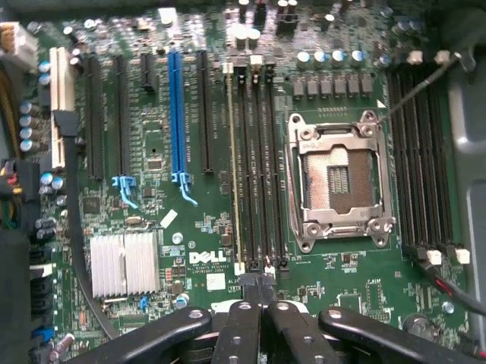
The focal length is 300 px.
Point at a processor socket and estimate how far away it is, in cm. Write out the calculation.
Pixel: (339, 196)
Edges: (336, 123), (343, 237)
Span in the image = √((343 - 336)² + (237 - 123)²) = 114 px
Actual span ≈ 8.4 cm
Distance from the camera = focal length × actual span / span in the image = 300 × 8.4 / 114 = 22.1 cm
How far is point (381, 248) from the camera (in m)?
0.22
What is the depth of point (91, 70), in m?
0.22
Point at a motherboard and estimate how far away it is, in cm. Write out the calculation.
Pixel: (240, 152)
Edges: (40, 181), (454, 171)
Span in the image = √((454 - 40)² + (181 - 171)²) = 414 px
Actual span ≈ 30.6 cm
Distance from the camera = focal length × actual span / span in the image = 300 × 30.6 / 414 = 22.2 cm
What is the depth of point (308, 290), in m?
0.22
